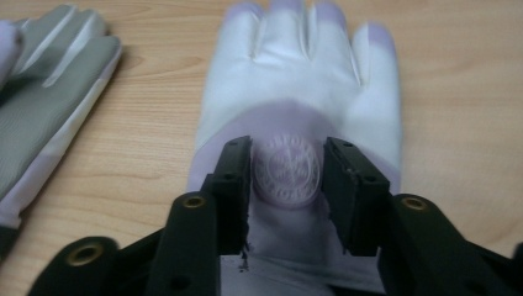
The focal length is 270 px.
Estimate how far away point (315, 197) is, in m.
0.100
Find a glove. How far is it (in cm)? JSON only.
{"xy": [53, 80], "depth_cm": 18.2}
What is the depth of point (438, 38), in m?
0.182
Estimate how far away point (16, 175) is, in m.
0.149
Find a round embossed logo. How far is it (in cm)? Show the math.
Location: (285, 163)
Opposite edges: (286, 135), (286, 206)
Size in the image = 206 - 135 = 71 px
Real size: about 2.8 cm
Depth = focal length * real size / size in the image = 270 * 2.8 / 71 = 10.6 cm
